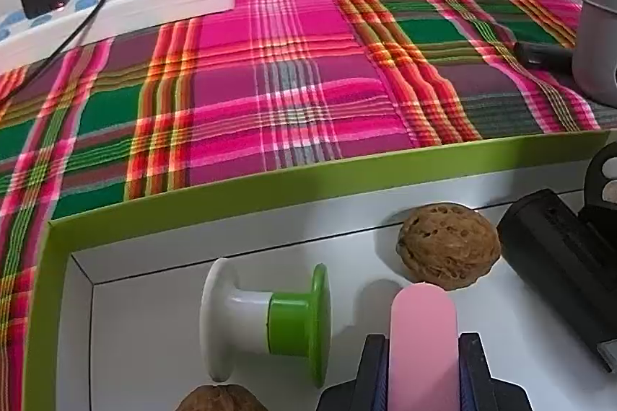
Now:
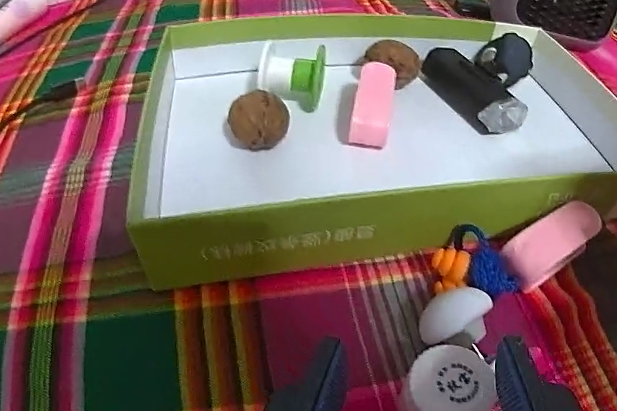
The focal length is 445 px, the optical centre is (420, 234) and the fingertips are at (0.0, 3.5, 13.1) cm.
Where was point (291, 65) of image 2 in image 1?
[266, 308]
